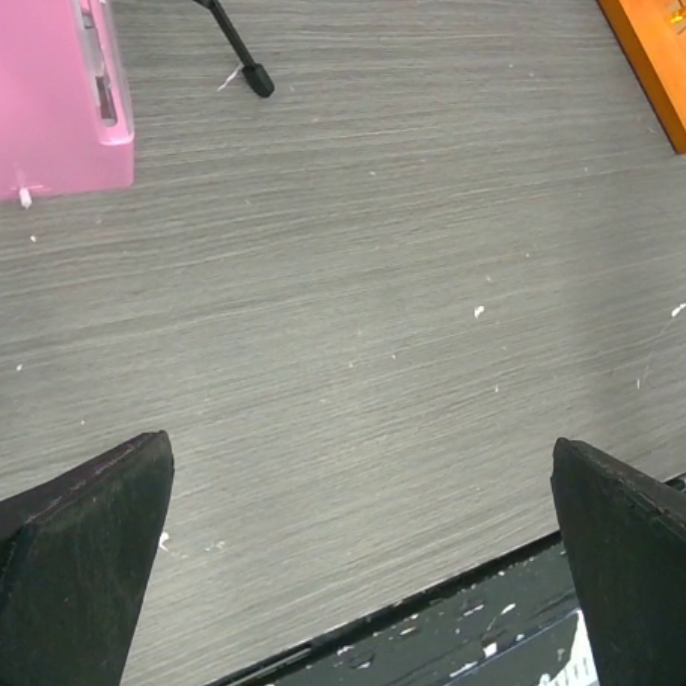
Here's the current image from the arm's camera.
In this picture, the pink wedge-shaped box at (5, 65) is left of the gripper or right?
Pretty sure it's left.
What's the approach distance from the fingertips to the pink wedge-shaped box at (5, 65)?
Roughly 6.2 inches.
